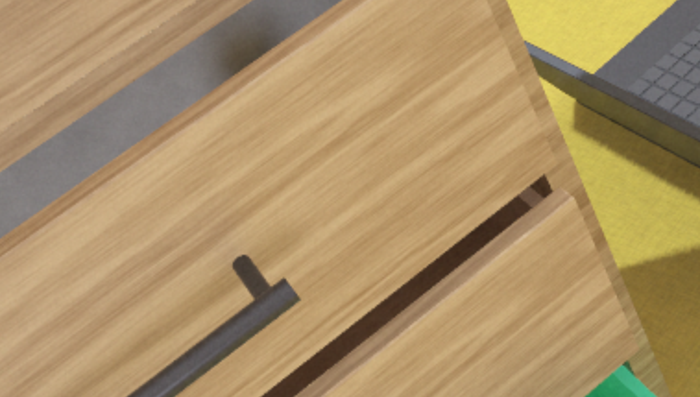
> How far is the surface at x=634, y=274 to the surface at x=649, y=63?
23.6 cm
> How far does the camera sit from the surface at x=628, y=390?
63.7 cm
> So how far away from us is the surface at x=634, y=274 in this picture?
84.4 cm
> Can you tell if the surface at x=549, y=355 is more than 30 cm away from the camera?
yes
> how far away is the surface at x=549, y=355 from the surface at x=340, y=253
15.6 cm
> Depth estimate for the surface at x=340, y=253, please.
46.0 cm
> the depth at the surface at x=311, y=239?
44.8 cm
